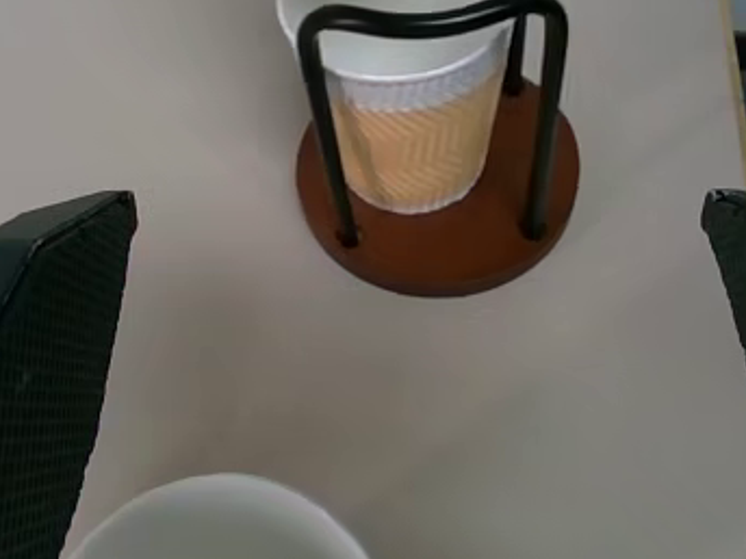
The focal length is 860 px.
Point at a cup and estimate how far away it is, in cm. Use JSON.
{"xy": [410, 98], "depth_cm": 23.9}
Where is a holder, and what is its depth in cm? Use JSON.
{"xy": [460, 250], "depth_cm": 29.0}
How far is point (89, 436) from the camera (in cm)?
8.6
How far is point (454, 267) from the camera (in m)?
0.287
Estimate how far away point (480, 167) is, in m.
0.295
